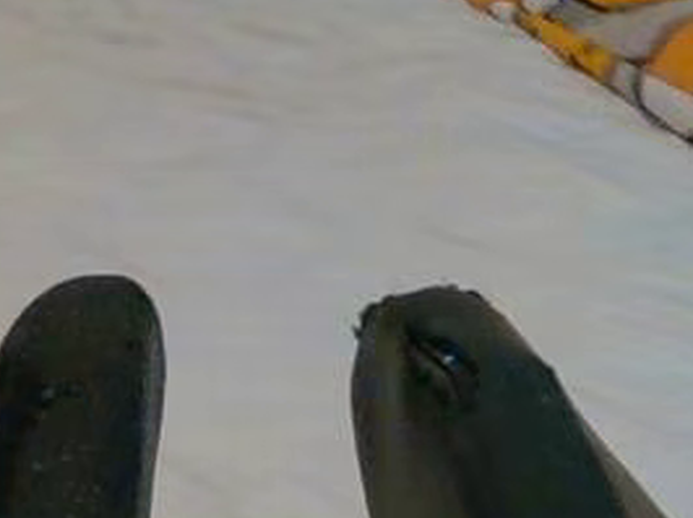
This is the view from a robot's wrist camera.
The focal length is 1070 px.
From the camera's viewpoint, the farther of pixel (407, 165) and pixel (626, 488) is pixel (407, 165).
In terms of distance to the camera, between pixel (155, 391) and pixel (636, 316) the larger belongs to pixel (636, 316).
Seen from the camera, pixel (584, 144) lies at a depth of 646 millimeters.
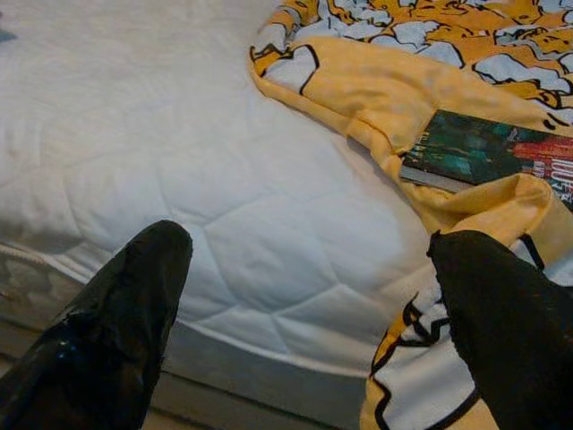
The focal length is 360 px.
From the camera's viewpoint, the farther of pixel (167, 322) and pixel (89, 242) is pixel (89, 242).
In terms of distance to the camera, between pixel (363, 106) and pixel (304, 34) the larger belongs to pixel (304, 34).
Seen from the camera, pixel (403, 85) lies at a depth of 424 millimeters.
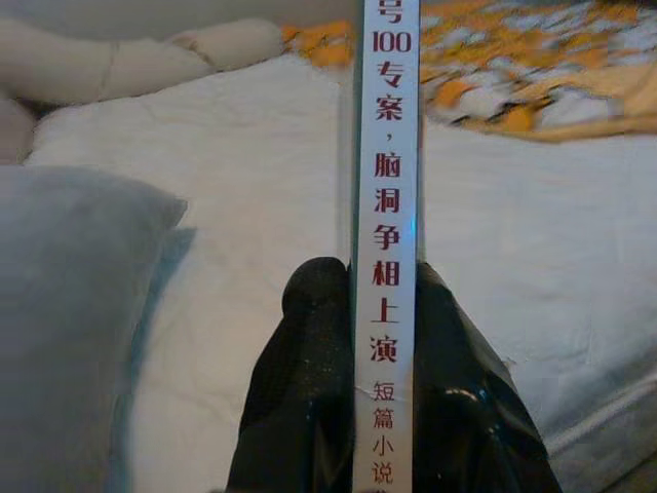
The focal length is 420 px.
From the camera's viewpoint, the farther of pixel (463, 171) and pixel (103, 197) is pixel (463, 171).
In terms of distance to the camera, between pixel (20, 48) and pixel (365, 341) the larger belongs to pixel (20, 48).
Seen from the camera, pixel (377, 87) lies at a depth of 74 millimeters.
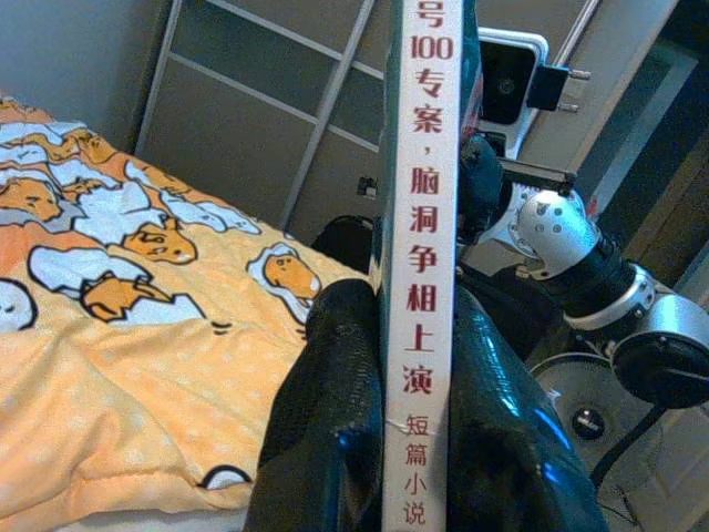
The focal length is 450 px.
From the camera's viewpoint, the farther of pixel (193, 224) and pixel (37, 334) is pixel (193, 224).
In terms of distance to the camera, between pixel (19, 454) and pixel (10, 128) the larger belongs to pixel (10, 128).
Seen from the camera, pixel (28, 204) lies at a depth of 635 millimeters.
